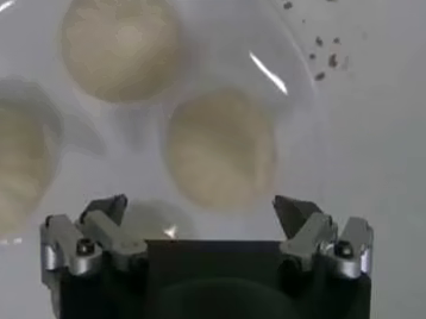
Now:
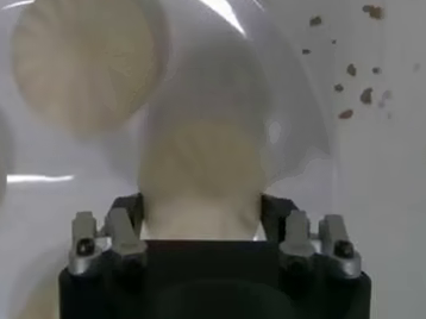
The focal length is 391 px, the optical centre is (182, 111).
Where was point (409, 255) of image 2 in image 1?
[381, 183]
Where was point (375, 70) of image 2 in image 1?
[336, 40]
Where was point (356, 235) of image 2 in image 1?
[340, 171]
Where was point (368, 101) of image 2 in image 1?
[334, 65]
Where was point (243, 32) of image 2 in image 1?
[238, 14]
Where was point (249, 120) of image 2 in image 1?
[249, 85]
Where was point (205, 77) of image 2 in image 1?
[212, 53]
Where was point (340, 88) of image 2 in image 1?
[313, 56]
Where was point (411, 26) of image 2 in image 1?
[356, 6]
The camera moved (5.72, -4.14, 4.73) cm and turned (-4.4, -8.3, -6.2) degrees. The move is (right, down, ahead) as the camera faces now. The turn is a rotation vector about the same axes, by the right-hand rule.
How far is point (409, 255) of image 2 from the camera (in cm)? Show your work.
Same point in image 1: (381, 183)
Lens distortion: small
With the camera's turn undone = (381, 183) rotated by (4.4, 8.3, 6.2) degrees = (447, 183)
Parallax in y = 183 - 255 = -72 px
Pixels from centre = 183 - 111 = 72 px
Depth = (focal length * move down - pixels from centre * move ahead) / parallax = (391 * (-4.14) - 72 * 4.73) / (-72) = (-1618.74 - 340.56) / (-72) = -1959.3 / (-72) = 27.2 cm
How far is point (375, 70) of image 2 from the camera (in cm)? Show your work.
Same point in image 1: (336, 40)
Lens distortion: small
With the camera's turn undone = (336, 40) rotated by (4.4, 8.3, 6.2) degrees = (418, 24)
Parallax in y = 24 - 70 = -46 px
Pixels from centre = 24 - 111 = -87 px
Depth = (focal length * move down - pixels from centre * move ahead) / parallax = (391 * (-4.14) - (-87) * 4.73) / (-46) = (-1618.74 - (-411.51)) / (-46) = -1207.23 / (-46) = 26.2 cm
